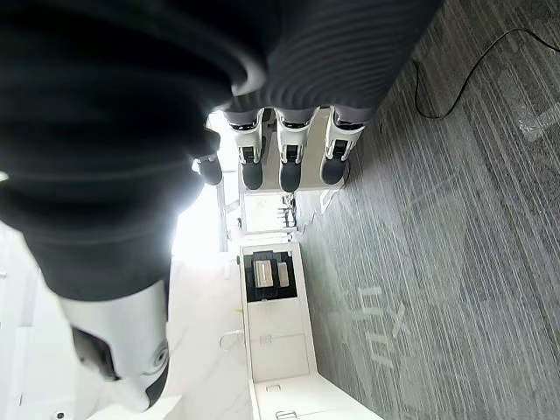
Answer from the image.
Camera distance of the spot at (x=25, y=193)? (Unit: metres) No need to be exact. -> 0.05 m.
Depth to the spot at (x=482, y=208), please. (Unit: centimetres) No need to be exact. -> 73 cm.
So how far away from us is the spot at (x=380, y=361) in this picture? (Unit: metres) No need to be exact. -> 1.33 m.
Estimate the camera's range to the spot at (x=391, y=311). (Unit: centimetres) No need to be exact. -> 120 cm.
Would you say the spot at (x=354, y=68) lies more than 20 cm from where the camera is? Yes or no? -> No.
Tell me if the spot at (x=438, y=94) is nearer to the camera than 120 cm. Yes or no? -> Yes.
